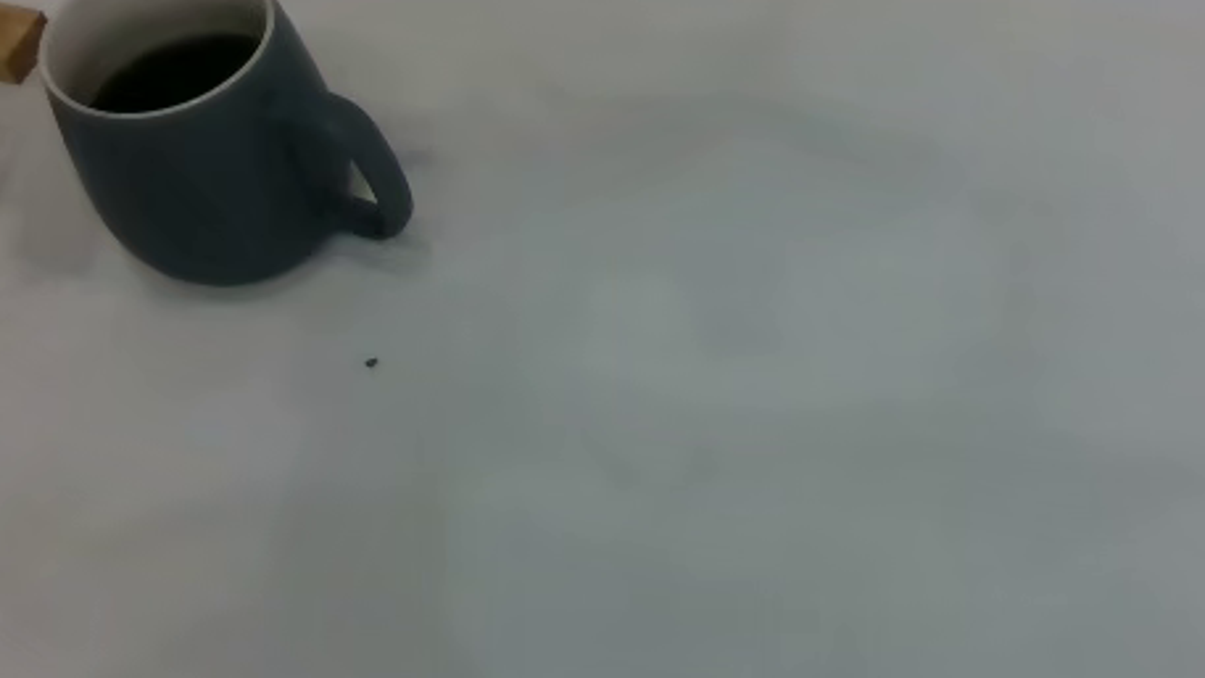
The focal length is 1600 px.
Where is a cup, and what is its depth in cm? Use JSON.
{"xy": [201, 130], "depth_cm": 55.0}
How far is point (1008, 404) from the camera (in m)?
0.575
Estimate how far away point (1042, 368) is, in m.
0.583
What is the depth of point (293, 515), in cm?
56.5
